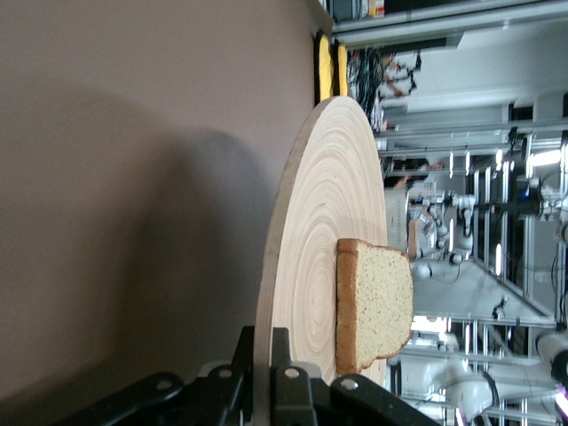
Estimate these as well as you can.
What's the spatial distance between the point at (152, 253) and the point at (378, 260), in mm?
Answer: 203 mm.
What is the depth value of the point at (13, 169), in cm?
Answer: 11.8 cm.
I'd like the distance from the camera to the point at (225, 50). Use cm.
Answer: 27.2 cm.
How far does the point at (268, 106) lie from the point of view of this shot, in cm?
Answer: 36.7 cm.
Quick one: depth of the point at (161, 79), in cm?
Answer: 19.5 cm.
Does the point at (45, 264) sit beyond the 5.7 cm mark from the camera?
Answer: Yes.
